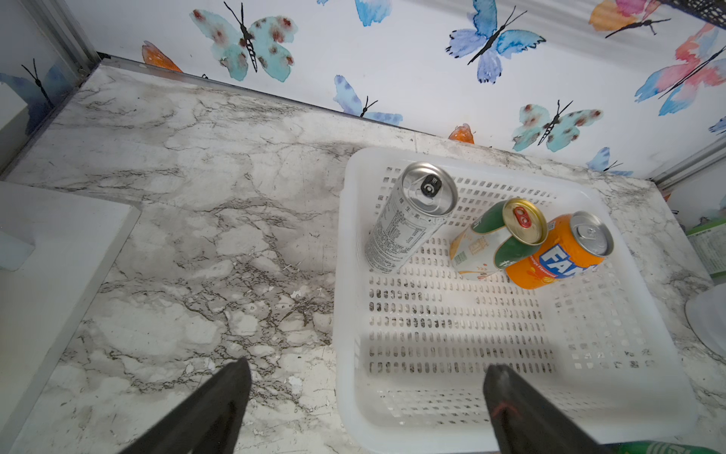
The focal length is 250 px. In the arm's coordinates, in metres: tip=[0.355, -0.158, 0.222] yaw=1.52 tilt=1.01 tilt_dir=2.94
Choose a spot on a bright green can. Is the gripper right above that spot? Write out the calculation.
Bright green can: pixel (508, 233)
Going straight down, the gripper lands at: (333, 382)
Gap right in the image ~ 0.171 m
Gap up in the image ~ 0.126 m
Image right, in the arm's axes = (cos(yaw), sin(yaw)) = (cos(1.52), sin(1.52)) = (0.051, 0.999)
Image up, in the arm's axes = (-sin(yaw), cos(yaw)) = (-0.999, 0.051)
Move = gap right * image right + gap up * image up = 0.171 * (0.051, 0.999) + 0.126 * (-0.999, 0.051) = (-0.117, 0.177) m
Goal = tip + move = (0.355, -0.158) + (-0.117, 0.177) = (0.238, 0.019) m
Distance to move = sqrt((-0.117)**2 + 0.177**2) = 0.212 m
Lined up (within 0.02 m)? 0.212 >= 0.02, so no
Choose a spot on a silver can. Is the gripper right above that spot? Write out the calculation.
Silver can: pixel (417, 210)
Going straight down, the gripper lands at: (333, 382)
Gap right in the image ~ 0.056 m
Gap up in the image ~ 0.115 m
Image right, in the arm's axes = (cos(yaw), sin(yaw)) = (cos(1.52), sin(1.52)) = (0.051, 0.999)
Image up, in the arm's axes = (-sin(yaw), cos(yaw)) = (-0.999, 0.051)
Move = gap right * image right + gap up * image up = 0.056 * (0.051, 0.999) + 0.115 * (-0.999, 0.051) = (-0.112, 0.062) m
Goal = tip + move = (0.355, -0.158) + (-0.112, 0.062) = (0.243, -0.096) m
Distance to move = sqrt((-0.112)**2 + 0.062**2) = 0.128 m
Lined up (within 0.02 m)? 0.128 >= 0.02, so no
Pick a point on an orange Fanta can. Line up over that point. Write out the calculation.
Orange Fanta can: pixel (576, 248)
Going straight down, the gripper lands at: (333, 382)
Gap right in the image ~ 0.252 m
Gap up in the image ~ 0.119 m
Image right, in the arm's axes = (cos(yaw), sin(yaw)) = (cos(1.52), sin(1.52)) = (0.051, 0.999)
Image up, in the arm's axes = (-sin(yaw), cos(yaw)) = (-0.999, 0.051)
Move = gap right * image right + gap up * image up = 0.252 * (0.051, 0.999) + 0.119 * (-0.999, 0.051) = (-0.106, 0.258) m
Goal = tip + move = (0.355, -0.158) + (-0.106, 0.258) = (0.249, 0.100) m
Distance to move = sqrt((-0.106)**2 + 0.258**2) = 0.279 m
Lined up already (within 0.02 m)? 0.279 >= 0.02, so no
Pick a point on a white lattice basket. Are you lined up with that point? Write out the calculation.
White lattice basket: pixel (422, 325)
Going straight down, the gripper lands at: (333, 382)
Gap right in the image ~ 0.119 m
Gap up in the image ~ 0.060 m
Image right, in the arm's axes = (cos(yaw), sin(yaw)) = (cos(1.52), sin(1.52)) = (0.051, 0.999)
Image up, in the arm's axes = (-sin(yaw), cos(yaw)) = (-0.999, 0.051)
Move = gap right * image right + gap up * image up = 0.119 * (0.051, 0.999) + 0.060 * (-0.999, 0.051) = (-0.054, 0.122) m
Goal = tip + move = (0.355, -0.158) + (-0.054, 0.122) = (0.301, -0.036) m
Distance to move = sqrt((-0.054)**2 + 0.122**2) = 0.133 m
Lined up (within 0.02 m)? 0.133 >= 0.02, so no
